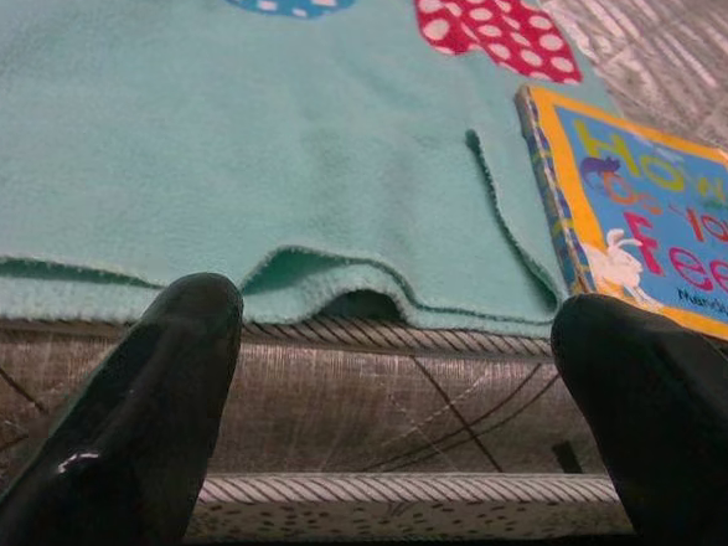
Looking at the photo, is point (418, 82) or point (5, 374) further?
point (418, 82)

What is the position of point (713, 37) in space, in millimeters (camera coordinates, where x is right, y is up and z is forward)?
(390, 262, 557)

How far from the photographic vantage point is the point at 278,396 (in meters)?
0.177

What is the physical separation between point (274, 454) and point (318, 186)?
0.360 feet

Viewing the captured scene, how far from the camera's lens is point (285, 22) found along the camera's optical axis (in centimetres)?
31.6

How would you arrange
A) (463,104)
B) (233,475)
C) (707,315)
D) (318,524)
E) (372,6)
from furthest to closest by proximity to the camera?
1. (372,6)
2. (463,104)
3. (318,524)
4. (707,315)
5. (233,475)

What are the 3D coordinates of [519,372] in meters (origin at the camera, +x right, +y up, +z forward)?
(0.061, -0.040, 0.198)

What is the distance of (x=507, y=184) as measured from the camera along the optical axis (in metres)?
0.259

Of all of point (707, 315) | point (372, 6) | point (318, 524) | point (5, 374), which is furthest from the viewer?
point (372, 6)

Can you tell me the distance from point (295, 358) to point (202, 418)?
3.77 inches

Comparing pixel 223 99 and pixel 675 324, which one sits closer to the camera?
pixel 675 324

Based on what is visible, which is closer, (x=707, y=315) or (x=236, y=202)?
(x=236, y=202)

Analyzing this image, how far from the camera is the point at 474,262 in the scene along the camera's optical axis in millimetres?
213

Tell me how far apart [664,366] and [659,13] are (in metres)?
0.661

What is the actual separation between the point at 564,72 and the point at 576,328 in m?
0.360

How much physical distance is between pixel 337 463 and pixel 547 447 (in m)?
0.091

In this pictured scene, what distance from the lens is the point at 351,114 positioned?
0.865 feet

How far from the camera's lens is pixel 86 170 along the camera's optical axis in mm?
191

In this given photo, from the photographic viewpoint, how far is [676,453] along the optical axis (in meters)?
0.066

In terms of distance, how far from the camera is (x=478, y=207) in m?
0.240

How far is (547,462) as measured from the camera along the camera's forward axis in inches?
8.67

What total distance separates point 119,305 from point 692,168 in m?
0.355

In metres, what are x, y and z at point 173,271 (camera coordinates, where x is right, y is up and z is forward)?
(-0.065, 0.001, 0.170)
